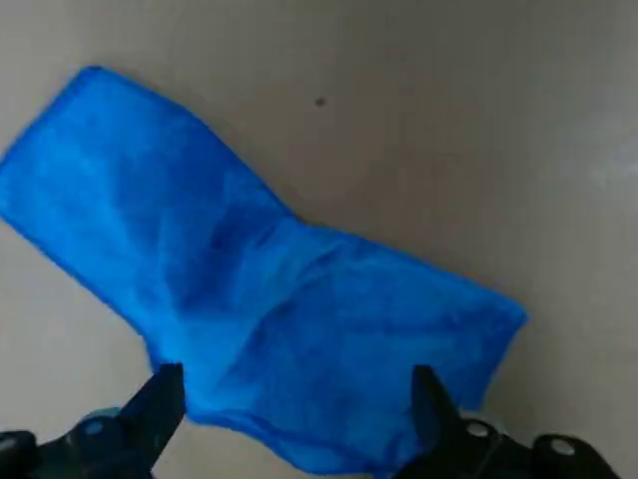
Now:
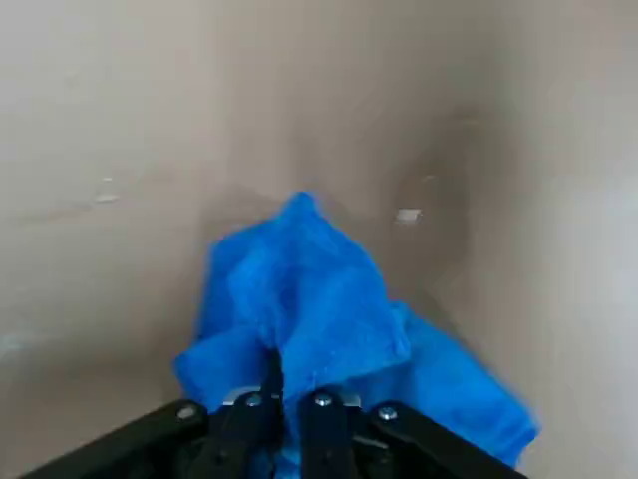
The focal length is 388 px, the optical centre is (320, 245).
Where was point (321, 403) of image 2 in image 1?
on the gripper
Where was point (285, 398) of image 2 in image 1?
on the gripper
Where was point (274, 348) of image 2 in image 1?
moved
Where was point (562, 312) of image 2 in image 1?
out of view
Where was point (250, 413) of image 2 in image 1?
on the gripper
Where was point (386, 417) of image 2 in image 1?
on the gripper
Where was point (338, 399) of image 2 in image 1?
on the gripper
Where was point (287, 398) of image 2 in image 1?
on the gripper
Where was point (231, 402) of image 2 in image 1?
on the gripper
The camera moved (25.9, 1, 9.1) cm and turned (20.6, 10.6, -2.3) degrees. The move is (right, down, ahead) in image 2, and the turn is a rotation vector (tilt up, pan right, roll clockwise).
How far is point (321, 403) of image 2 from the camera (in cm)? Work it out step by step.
In image 1: it moves with the camera, so can't triangulate
Depth by eye ≈ 10.8 cm
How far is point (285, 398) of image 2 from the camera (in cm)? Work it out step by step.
In image 1: it moves with the camera, so can't triangulate
Depth by eye ≈ 11.7 cm
